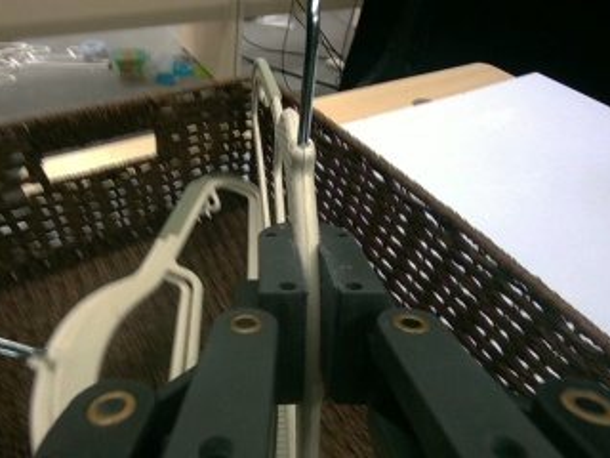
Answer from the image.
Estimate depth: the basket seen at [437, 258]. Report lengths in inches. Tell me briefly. That's 9.6 inches.
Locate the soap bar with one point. I can't tell, because I don't see any soap bar.
